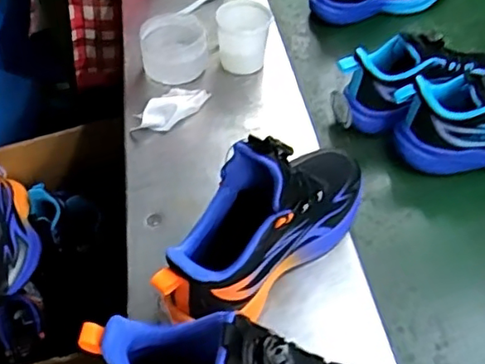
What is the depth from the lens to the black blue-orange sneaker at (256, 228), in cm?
54.2
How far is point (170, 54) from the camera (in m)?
0.786
